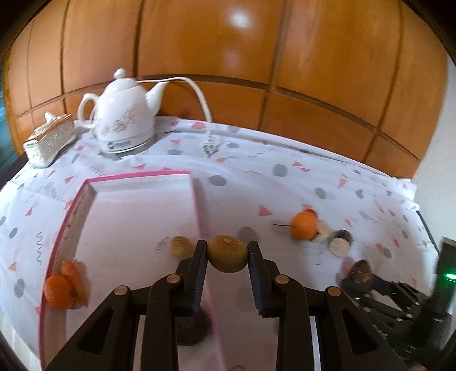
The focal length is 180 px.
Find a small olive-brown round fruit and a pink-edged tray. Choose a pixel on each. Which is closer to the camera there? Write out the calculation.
Small olive-brown round fruit: at (227, 252), depth ~ 10.6 cm
Pink-edged tray: at (119, 223), depth ~ 20.7 cm
Depths: 10.6 < 20.7
Closer to the camera: small olive-brown round fruit
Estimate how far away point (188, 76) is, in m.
0.372
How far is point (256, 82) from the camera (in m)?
0.374
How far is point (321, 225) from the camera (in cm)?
23.3
